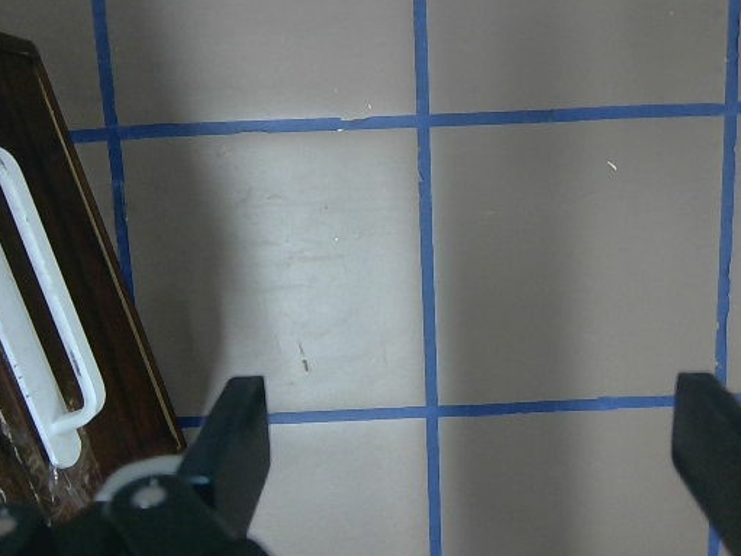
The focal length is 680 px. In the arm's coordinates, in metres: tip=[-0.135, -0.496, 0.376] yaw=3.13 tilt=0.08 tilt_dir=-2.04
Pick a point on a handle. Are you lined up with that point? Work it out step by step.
Handle: pixel (55, 423)
Where the gripper would land: (429, 210)
Offset right in the picture ≈ -0.210 m
Offset up in the picture ≈ -0.095 m
Picture right, in the arm's axes = (cos(yaw), sin(yaw)) = (cos(3.13), sin(3.13)) = (-1.000, 0.012)
Picture up, in the arm's axes = (-sin(yaw), cos(yaw)) = (-0.012, -1.000)
Move = offset right × picture right + offset up × picture up = -0.210 × (-1.000, 0.012) + (-0.095) × (-0.012, -1.000) = (0.211, 0.092) m
New position = tip + move = (-0.135, -0.496) + (0.211, 0.092) = (0.076, -0.404) m
Length of the move = √(0.211² + 0.092²) = 0.230 m
Lined up (within 0.02 m)? 0.230 ≥ 0.02, so no
